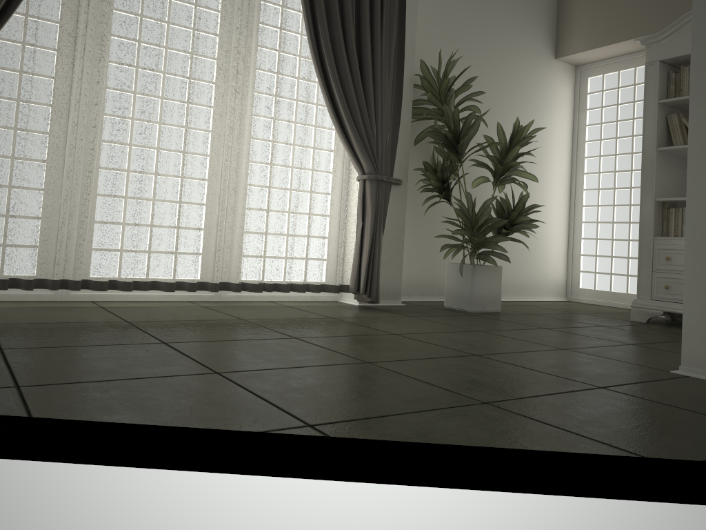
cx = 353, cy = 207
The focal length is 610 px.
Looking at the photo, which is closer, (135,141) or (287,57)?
(135,141)

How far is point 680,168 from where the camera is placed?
4872mm

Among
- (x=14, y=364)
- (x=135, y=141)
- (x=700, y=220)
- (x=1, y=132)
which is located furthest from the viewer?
(x=135, y=141)

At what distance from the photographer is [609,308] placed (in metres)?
5.71

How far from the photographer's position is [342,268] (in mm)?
4461

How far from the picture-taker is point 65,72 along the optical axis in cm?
343

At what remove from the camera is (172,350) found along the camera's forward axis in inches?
93.0

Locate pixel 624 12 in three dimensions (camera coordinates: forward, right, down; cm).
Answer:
(572, 255, -183)

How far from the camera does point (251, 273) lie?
157 inches

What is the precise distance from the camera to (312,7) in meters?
4.14

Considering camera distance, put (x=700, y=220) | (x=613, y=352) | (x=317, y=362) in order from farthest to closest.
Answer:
(x=613, y=352) > (x=700, y=220) > (x=317, y=362)

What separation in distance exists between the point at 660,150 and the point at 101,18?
4017 millimetres

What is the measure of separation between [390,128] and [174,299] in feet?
6.41

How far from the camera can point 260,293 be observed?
4.39 metres

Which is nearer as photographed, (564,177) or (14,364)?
(14,364)

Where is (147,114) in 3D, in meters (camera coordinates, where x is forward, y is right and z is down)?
(3.61, -1.22, -0.55)

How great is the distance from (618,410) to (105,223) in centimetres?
279

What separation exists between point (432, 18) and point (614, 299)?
126 inches

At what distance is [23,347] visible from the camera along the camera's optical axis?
2235 millimetres

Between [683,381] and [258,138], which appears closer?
[683,381]

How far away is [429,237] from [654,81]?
2.17 metres

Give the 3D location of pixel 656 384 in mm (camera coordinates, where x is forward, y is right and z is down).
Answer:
(2303, 1147, 668)

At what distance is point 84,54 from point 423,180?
260 cm
